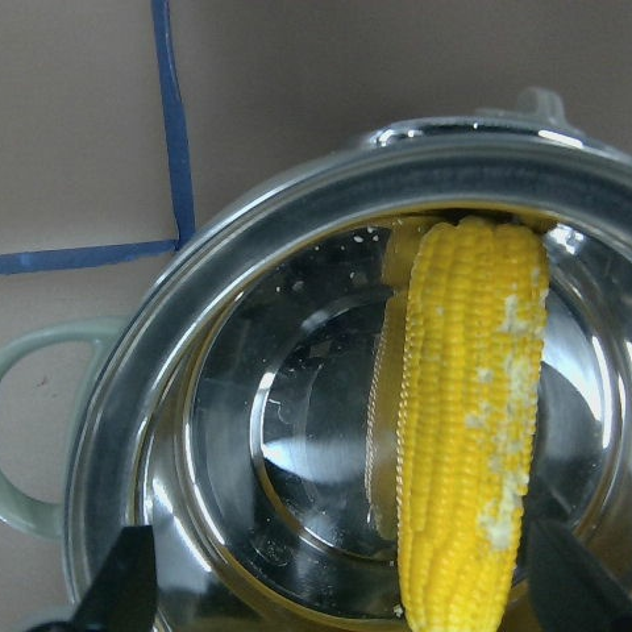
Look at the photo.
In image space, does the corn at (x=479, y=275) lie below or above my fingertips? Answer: above
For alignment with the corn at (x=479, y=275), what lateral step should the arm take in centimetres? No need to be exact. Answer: right: 5 cm
